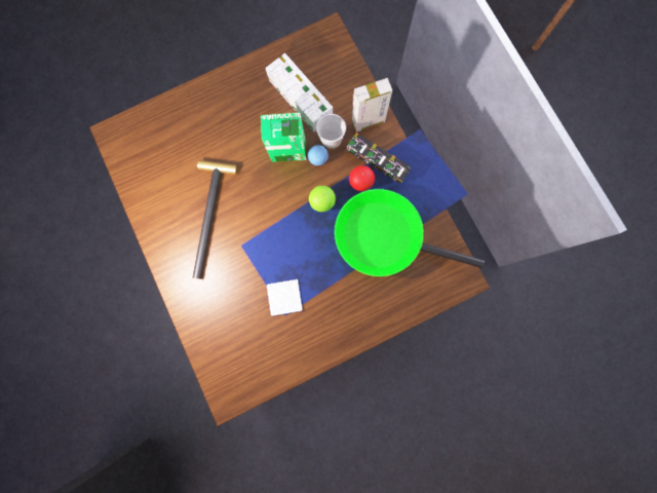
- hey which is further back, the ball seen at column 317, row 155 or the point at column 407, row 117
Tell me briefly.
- The point at column 407, row 117, by depth.
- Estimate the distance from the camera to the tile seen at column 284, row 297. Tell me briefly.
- That's 1177 mm.
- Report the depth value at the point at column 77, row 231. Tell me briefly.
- About 1932 mm from the camera.
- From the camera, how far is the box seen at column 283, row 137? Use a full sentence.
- The box seen at column 283, row 137 sits about 1074 mm away.
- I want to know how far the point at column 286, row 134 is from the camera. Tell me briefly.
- About 1073 mm from the camera.
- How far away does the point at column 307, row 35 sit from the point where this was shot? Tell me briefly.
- Around 1302 mm.
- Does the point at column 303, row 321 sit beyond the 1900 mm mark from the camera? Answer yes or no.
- no
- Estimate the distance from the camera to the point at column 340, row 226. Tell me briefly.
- About 1180 mm from the camera.
